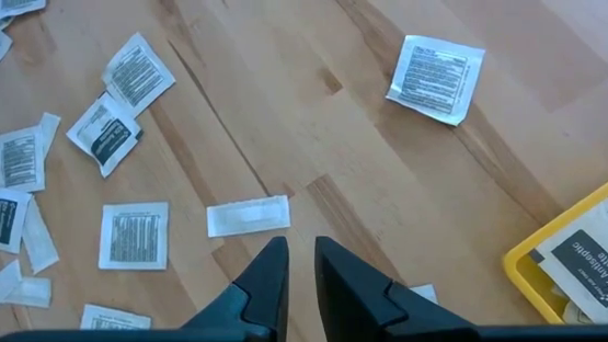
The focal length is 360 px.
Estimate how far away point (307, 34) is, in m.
0.264
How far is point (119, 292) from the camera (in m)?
0.269
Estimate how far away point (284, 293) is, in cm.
7.7
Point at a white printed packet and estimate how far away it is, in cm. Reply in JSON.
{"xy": [437, 70], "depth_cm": 23.6}
